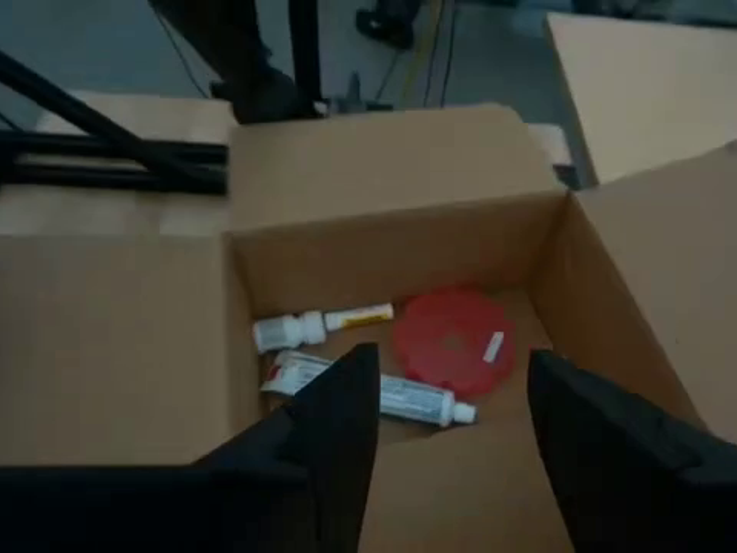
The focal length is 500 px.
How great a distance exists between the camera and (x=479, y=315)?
526 mm

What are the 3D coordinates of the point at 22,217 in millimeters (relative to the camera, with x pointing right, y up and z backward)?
(-414, 71, -632)

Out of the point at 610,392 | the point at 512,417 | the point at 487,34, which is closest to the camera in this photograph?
the point at 610,392

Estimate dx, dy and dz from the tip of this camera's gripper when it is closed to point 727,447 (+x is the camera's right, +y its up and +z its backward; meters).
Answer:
(0.027, -0.003, 0.047)

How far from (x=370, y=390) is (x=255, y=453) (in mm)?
31

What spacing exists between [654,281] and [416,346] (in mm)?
228

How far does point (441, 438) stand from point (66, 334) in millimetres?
314

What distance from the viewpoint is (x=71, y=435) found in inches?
12.25

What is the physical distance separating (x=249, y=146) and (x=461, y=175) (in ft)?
0.662

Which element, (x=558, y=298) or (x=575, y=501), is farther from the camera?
(x=558, y=298)

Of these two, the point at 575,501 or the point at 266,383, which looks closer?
the point at 575,501

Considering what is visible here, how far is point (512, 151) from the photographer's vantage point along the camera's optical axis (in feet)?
1.605

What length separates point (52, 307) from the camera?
1.181 feet

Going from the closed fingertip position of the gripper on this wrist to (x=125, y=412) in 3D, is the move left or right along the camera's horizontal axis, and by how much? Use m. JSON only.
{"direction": "left", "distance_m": 0.170}

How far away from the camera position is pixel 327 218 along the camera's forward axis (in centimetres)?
43.2

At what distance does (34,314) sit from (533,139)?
45.3 cm

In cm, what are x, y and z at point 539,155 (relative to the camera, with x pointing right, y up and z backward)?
(17.0, 12.0, -48.5)

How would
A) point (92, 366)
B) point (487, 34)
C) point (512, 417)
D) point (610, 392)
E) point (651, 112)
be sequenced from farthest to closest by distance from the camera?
point (487, 34), point (651, 112), point (512, 417), point (92, 366), point (610, 392)

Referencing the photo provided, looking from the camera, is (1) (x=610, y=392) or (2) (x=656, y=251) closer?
(1) (x=610, y=392)

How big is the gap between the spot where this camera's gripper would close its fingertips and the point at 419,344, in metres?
0.403

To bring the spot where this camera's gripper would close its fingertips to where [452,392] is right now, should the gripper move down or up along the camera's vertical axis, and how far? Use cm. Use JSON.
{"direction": "down", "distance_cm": 9.2}

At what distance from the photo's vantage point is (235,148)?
0.482 m

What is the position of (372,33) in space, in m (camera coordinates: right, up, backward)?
(0.020, 1.027, -2.118)

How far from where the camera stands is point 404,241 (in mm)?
468

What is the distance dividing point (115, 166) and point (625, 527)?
0.719 meters

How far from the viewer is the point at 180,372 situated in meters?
0.342

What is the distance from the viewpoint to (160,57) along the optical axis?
201.7 cm
